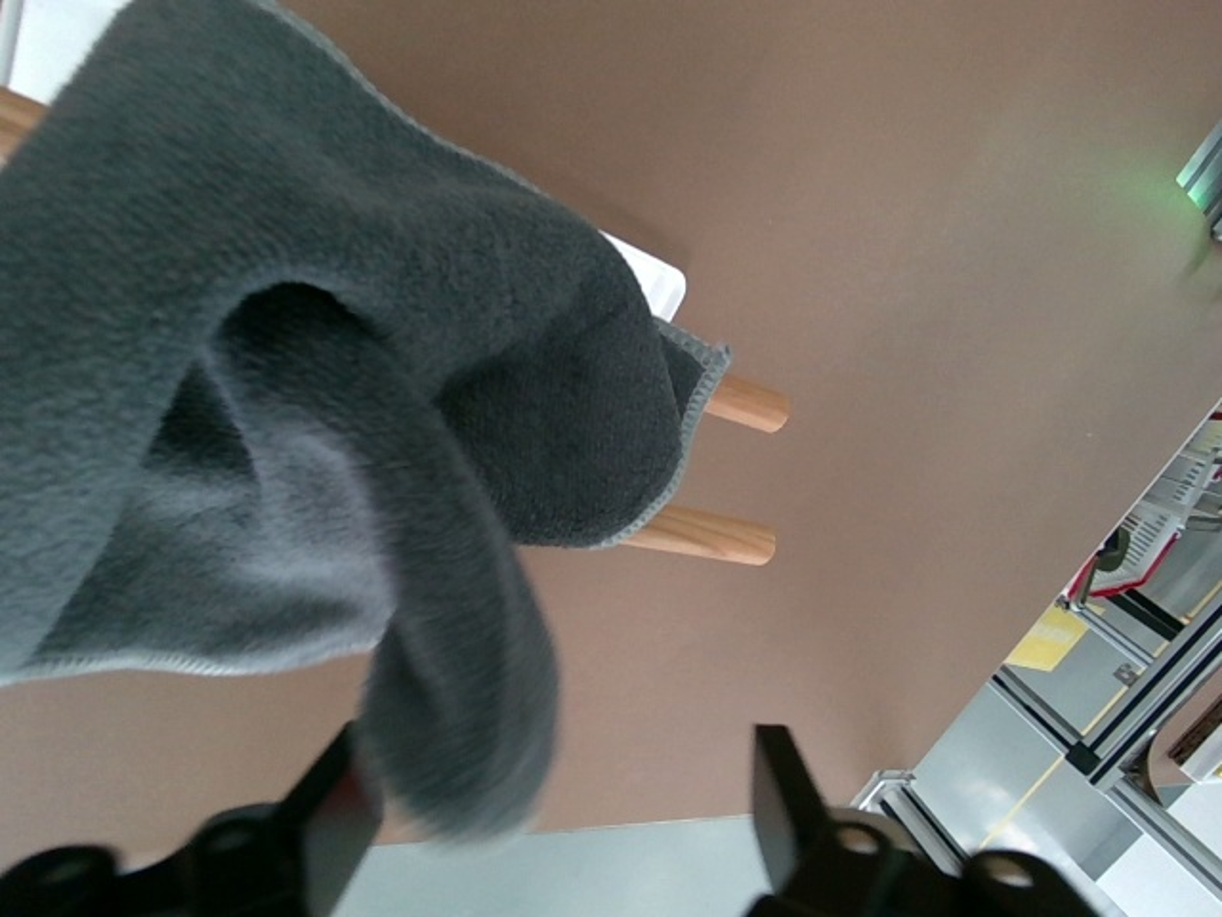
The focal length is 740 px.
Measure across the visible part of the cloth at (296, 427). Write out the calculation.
Physical size ≈ 10.6 cm
Edges: (197, 674), (419, 127)
Apparent size = sqrt((419 - 197)^2 + (674 - 127)^2) = 590 px
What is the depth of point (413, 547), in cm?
11.0
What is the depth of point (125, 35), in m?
0.102
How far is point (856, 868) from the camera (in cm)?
10.1
